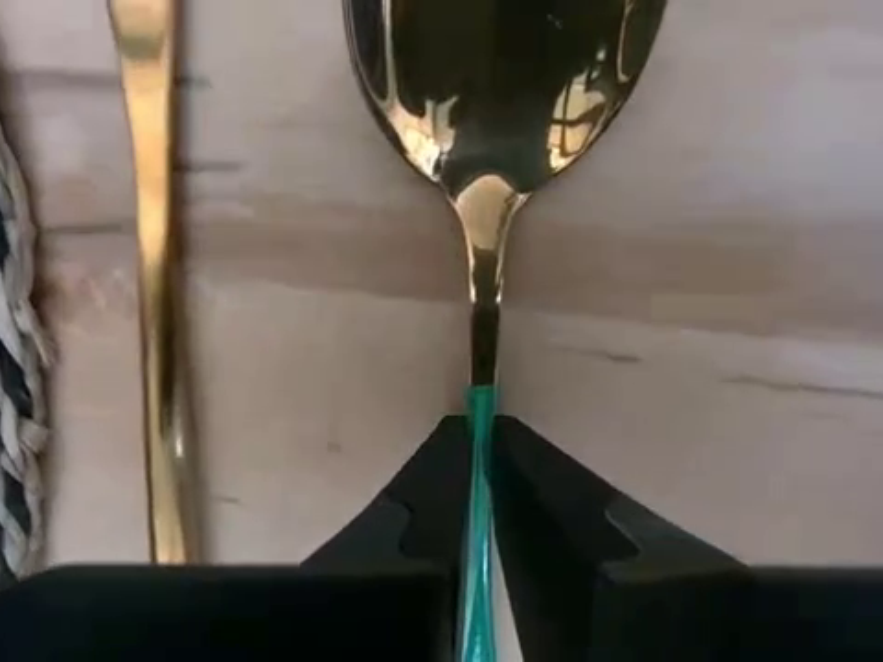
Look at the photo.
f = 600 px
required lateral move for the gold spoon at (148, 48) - Left.
